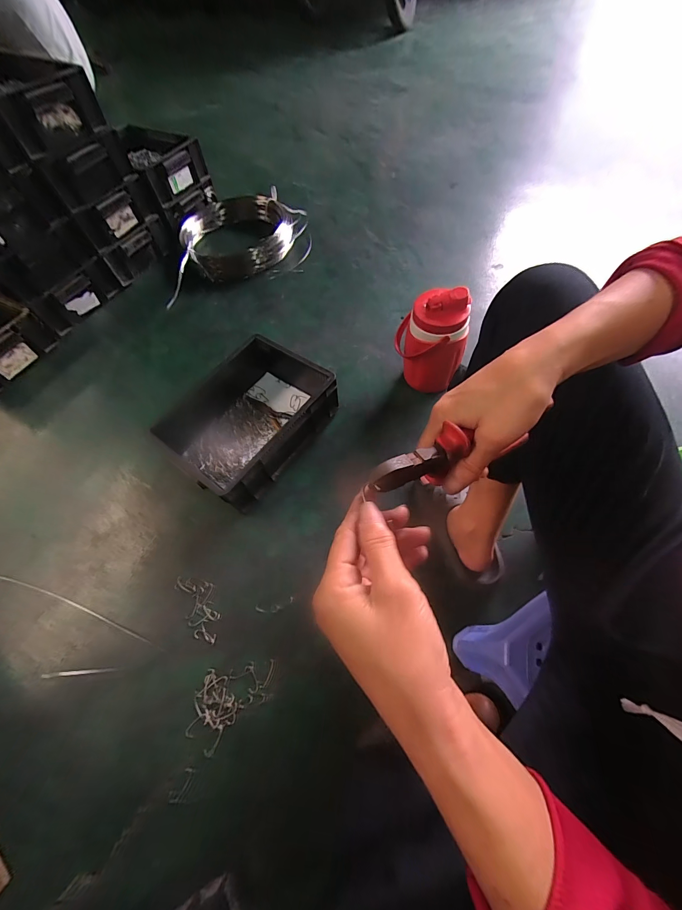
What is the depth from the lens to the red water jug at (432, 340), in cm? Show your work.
Edge pixels: (443, 288), (421, 393)
Actual span across the line of sight ≈ 23.4 cm
Apparent span = √((443 − 421)² + (393 − 288)²) = 107 px
Focal length ≈ 330 px
Distance from the camera = focal length × actual span ÷ apparent span = 330 × 23.4 ÷ 107 = 72.2 cm
